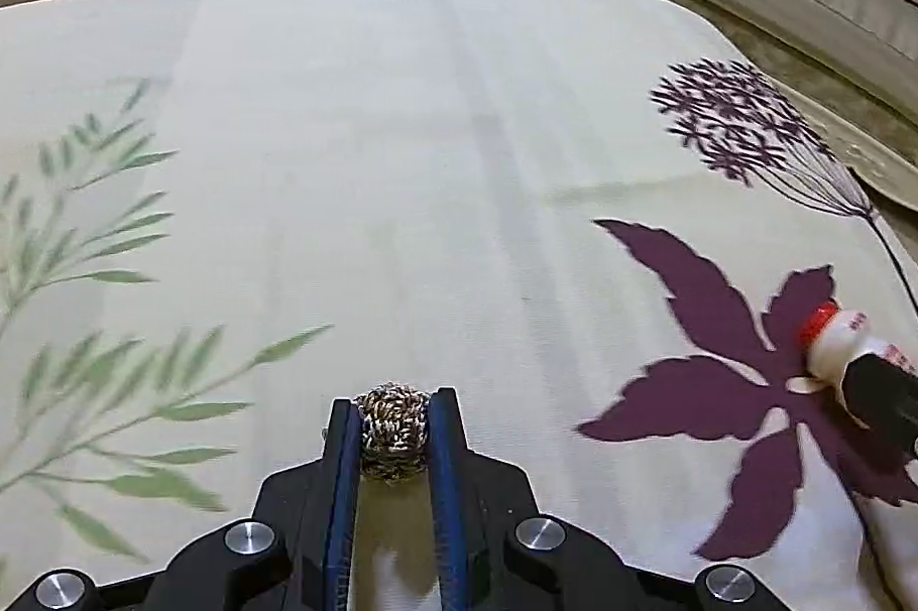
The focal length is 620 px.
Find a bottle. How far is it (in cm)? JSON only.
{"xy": [844, 350], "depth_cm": 14.7}
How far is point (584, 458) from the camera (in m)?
0.144
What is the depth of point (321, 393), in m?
0.152
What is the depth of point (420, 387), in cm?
15.5
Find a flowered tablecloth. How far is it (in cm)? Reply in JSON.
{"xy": [284, 153], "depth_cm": 21.4}
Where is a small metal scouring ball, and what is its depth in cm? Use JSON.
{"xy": [390, 431], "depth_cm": 12.8}
